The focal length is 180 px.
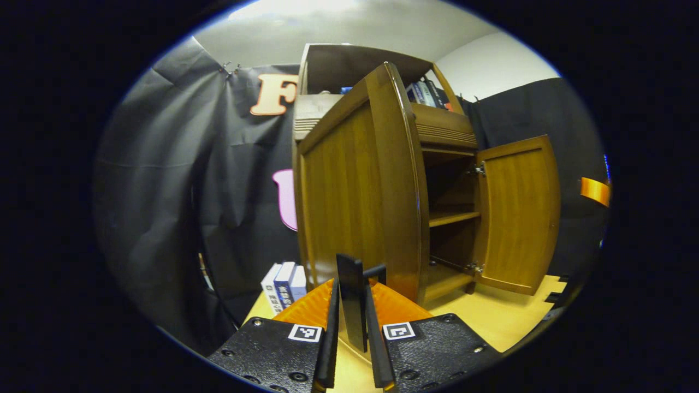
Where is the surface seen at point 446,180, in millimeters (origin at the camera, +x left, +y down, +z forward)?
(-378, -85, 593)

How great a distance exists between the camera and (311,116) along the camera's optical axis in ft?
1.079

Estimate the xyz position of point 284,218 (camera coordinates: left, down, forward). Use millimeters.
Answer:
(261, 85, 675)

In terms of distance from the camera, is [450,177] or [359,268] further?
[450,177]

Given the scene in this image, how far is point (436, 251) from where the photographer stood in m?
0.693

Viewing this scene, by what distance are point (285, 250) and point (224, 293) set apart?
35.4cm

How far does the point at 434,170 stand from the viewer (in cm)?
65.8

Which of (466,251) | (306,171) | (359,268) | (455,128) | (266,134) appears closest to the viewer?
(359,268)

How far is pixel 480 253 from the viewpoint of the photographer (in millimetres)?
428

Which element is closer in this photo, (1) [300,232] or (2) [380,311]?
(2) [380,311]

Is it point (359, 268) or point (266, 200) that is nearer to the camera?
point (359, 268)

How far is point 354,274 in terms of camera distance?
0.116 metres

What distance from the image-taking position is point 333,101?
342 mm

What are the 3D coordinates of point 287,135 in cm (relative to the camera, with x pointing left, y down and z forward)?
(26.7, -32.0, 68.0)

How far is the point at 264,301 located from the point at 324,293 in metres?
0.668

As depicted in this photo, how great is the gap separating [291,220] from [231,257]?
30.4cm

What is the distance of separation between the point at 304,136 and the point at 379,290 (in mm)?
324

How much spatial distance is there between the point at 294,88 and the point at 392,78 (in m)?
0.810

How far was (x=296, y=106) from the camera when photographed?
1.066 feet

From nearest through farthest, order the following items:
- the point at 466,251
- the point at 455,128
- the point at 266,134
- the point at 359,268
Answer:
the point at 359,268 → the point at 455,128 → the point at 466,251 → the point at 266,134

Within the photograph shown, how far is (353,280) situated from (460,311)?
0.550m

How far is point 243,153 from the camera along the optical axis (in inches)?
23.47

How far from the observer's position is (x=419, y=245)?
11.9 centimetres
